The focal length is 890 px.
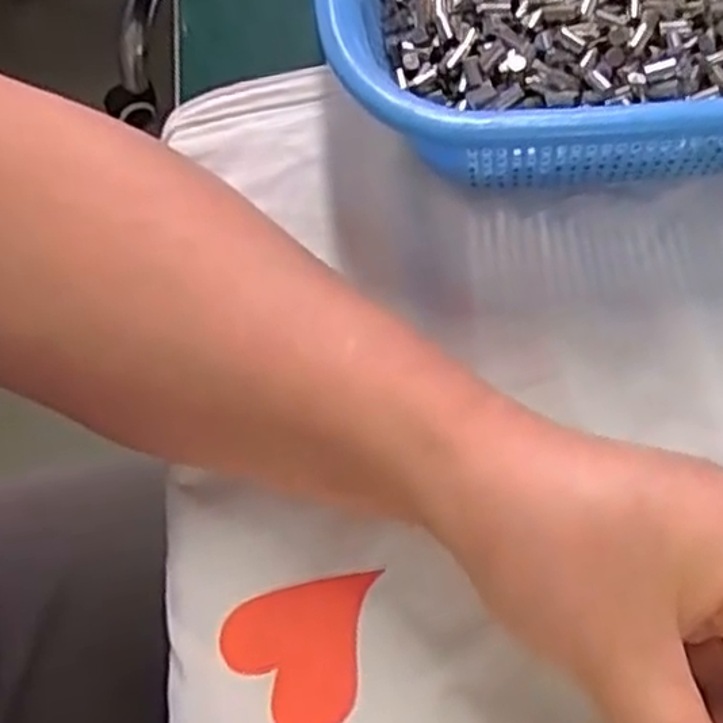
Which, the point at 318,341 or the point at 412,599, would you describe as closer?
the point at 318,341

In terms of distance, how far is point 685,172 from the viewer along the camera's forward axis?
29.1cm

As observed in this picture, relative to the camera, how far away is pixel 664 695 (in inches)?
8.04

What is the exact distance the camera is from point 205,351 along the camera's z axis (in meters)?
0.25

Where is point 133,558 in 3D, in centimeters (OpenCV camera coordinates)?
(-9.9, 8.7, 44.1)

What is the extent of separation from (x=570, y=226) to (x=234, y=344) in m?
0.13

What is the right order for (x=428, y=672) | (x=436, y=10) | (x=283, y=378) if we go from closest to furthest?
(x=283, y=378) < (x=428, y=672) < (x=436, y=10)

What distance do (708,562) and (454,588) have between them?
93 millimetres

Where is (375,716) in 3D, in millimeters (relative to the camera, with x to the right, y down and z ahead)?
(6, 101, 273)

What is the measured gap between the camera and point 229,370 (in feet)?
0.82

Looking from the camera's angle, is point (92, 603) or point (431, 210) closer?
point (431, 210)

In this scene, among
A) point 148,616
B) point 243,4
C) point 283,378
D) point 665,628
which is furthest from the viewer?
point 148,616

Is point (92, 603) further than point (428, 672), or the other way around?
point (92, 603)

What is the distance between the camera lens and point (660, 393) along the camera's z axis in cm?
28.2

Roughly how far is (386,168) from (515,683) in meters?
0.17

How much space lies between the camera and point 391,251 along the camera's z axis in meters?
0.31

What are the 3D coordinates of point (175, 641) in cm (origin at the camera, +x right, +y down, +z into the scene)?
(-5.2, 8.0, 28.7)

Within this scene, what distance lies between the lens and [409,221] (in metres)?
0.31

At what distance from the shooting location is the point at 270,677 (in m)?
0.28

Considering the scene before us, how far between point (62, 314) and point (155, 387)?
0.03m

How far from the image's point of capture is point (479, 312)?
0.30 meters

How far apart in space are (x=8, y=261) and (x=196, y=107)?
0.10 metres

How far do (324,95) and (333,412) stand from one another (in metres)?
0.15
